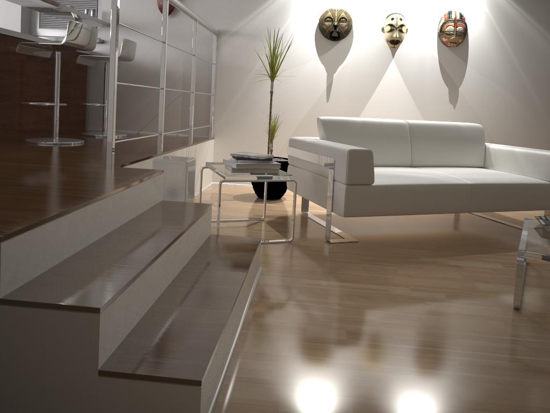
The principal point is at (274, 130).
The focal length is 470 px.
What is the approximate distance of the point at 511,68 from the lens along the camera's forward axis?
435cm

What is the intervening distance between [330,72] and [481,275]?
8.32ft

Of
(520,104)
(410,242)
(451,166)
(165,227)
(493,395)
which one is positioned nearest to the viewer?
(493,395)

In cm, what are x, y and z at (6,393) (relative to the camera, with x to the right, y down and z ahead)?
(-65, 63, 114)

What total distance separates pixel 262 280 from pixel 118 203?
76 cm

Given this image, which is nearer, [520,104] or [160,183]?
[160,183]

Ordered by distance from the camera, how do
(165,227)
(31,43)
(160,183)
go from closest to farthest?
(165,227), (160,183), (31,43)

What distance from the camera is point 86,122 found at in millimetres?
4730

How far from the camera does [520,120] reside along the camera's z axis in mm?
4364

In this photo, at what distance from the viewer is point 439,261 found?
8.39 ft

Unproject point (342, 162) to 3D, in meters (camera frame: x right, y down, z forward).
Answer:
(0.39, 0.18, 2.67)

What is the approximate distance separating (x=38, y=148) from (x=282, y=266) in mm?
1713

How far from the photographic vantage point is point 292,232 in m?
2.77

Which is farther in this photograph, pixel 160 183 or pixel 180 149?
pixel 180 149

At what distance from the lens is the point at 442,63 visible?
173 inches

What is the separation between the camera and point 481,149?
3739 mm

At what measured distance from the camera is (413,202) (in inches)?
110

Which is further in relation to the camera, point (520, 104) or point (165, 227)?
point (520, 104)

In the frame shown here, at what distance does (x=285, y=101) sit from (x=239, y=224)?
1726 millimetres

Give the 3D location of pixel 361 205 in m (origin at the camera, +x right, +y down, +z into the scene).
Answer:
(0.49, 0.42, 2.68)

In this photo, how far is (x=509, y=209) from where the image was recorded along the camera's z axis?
121 inches

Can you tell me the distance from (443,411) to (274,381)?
0.47 metres

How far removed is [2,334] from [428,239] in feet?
8.14
